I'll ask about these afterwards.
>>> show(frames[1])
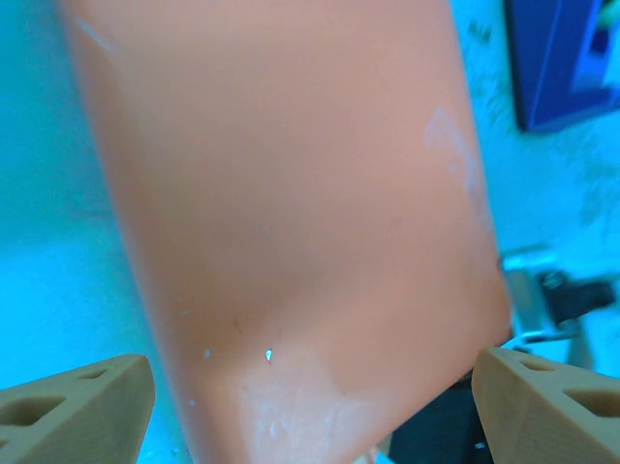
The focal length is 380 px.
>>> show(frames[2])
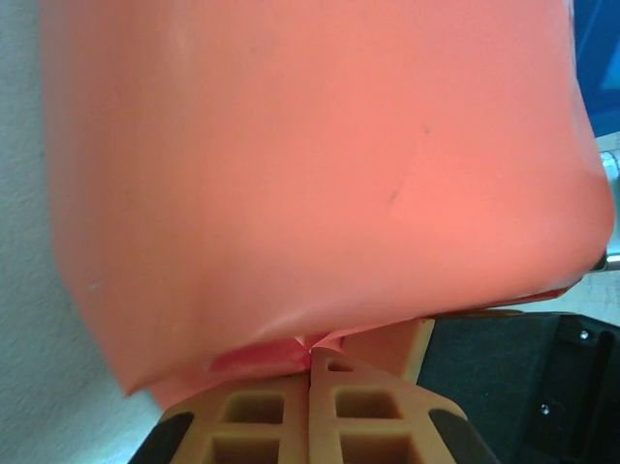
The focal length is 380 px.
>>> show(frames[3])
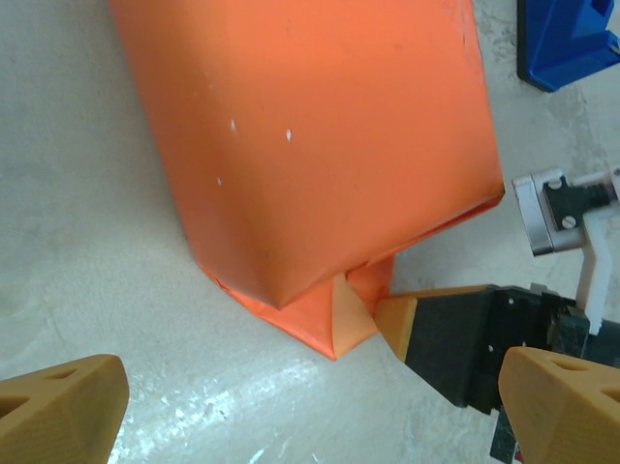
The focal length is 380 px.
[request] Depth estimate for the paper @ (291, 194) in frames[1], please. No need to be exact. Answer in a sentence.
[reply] The paper @ (291, 194) in frames[1] appears at a camera distance of 5 inches.
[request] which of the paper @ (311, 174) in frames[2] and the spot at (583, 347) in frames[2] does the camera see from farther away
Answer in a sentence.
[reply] Of the paper @ (311, 174) in frames[2] and the spot at (583, 347) in frames[2], the more distant from the viewpoint is the spot at (583, 347) in frames[2].
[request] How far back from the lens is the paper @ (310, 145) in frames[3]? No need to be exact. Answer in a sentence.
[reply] The paper @ (310, 145) in frames[3] appears at a camera distance of 5 inches.
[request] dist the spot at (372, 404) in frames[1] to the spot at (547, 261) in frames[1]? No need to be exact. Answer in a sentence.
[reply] The spot at (547, 261) in frames[1] lies at a distance from the spot at (372, 404) in frames[1] of about 4 inches.
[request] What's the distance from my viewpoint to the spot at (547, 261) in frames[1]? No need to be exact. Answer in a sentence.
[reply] The camera sees the spot at (547, 261) in frames[1] at a depth of 6 inches.
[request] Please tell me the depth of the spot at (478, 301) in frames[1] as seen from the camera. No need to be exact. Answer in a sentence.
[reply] From where the picture was taken, the spot at (478, 301) in frames[1] is about 6 inches away.
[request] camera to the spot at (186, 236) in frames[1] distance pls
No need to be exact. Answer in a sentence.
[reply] The photo places the spot at (186, 236) in frames[1] at a depth of 4 inches.
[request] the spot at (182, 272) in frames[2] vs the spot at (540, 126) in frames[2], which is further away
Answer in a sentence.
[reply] Measured from the camera, the farther of the spot at (182, 272) in frames[2] and the spot at (540, 126) in frames[2] is the spot at (540, 126) in frames[2].
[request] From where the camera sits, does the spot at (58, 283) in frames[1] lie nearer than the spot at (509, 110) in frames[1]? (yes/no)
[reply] yes
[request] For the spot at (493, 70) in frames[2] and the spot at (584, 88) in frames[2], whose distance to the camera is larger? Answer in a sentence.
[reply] Comparing the spot at (493, 70) in frames[2] with the spot at (584, 88) in frames[2], the object at greater depth is the spot at (584, 88) in frames[2].
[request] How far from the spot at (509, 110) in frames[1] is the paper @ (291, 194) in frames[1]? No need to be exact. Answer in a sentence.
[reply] The spot at (509, 110) in frames[1] lies at a distance from the paper @ (291, 194) in frames[1] of about 11 inches.
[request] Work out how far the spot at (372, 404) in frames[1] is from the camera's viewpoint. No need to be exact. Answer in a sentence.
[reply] The camera depth at the spot at (372, 404) in frames[1] is 5 inches.
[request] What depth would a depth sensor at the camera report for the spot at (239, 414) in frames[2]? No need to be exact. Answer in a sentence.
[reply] The camera depth at the spot at (239, 414) in frames[2] is 3 inches.
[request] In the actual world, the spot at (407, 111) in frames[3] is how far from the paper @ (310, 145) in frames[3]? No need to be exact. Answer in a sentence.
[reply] The distance from the spot at (407, 111) in frames[3] to the paper @ (310, 145) in frames[3] is 2 inches.
